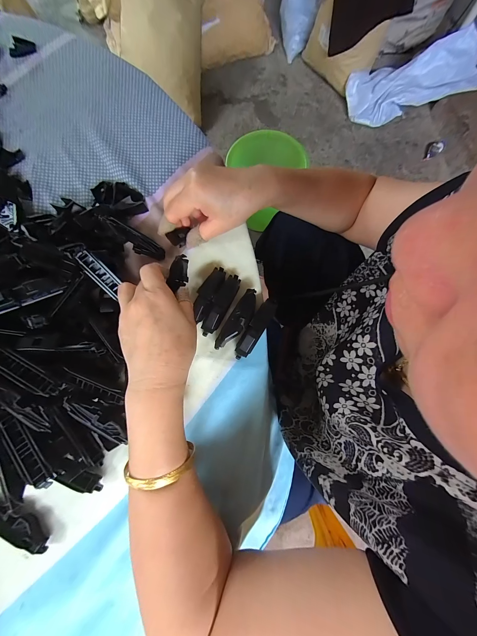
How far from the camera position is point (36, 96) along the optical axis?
1.168 feet

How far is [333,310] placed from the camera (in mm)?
374

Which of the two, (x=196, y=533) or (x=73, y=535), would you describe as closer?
(x=196, y=533)

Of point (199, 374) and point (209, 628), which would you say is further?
point (199, 374)

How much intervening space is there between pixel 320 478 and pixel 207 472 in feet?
0.38

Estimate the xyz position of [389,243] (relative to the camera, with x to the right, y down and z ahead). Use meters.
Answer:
(0.168, -0.083, 0.260)

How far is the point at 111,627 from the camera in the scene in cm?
21.7

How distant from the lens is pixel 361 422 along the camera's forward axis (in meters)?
0.21

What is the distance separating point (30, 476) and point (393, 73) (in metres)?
2.14

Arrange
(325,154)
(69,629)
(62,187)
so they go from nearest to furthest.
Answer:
1. (69,629)
2. (62,187)
3. (325,154)

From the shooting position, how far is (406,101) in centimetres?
132.8

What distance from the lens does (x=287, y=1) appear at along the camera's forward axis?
1.43m

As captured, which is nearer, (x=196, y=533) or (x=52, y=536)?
(x=196, y=533)

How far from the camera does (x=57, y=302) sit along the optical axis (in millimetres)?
250

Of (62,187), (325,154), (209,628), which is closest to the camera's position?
(209,628)

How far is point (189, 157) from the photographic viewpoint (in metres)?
0.33

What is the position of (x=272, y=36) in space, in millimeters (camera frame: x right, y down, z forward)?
(210, -1730, 1432)

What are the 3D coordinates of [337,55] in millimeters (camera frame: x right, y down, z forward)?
(518, -1377, 1222)

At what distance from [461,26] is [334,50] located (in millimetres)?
770

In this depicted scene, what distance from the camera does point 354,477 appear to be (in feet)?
0.69

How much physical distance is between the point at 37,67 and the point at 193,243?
1.366 ft

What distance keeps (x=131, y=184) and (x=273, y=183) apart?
7.73 inches

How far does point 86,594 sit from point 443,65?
240.4cm
